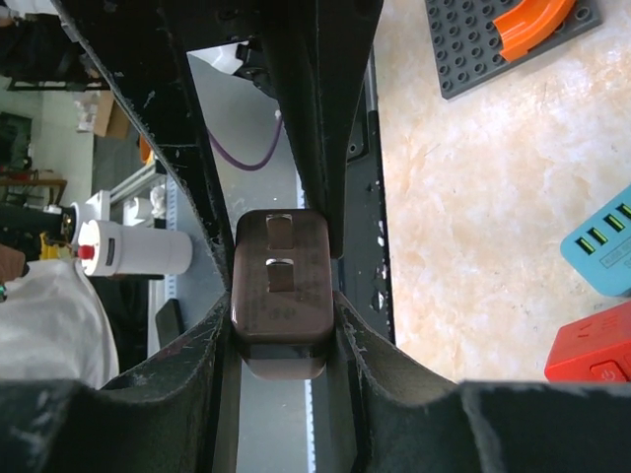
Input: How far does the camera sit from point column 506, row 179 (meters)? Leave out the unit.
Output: 0.364
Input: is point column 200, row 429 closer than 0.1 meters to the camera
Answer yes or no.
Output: Yes.
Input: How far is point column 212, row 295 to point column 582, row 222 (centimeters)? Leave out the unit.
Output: 51.8
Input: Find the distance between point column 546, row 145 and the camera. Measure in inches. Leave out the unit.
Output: 13.5
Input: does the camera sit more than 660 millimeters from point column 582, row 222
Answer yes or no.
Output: No.
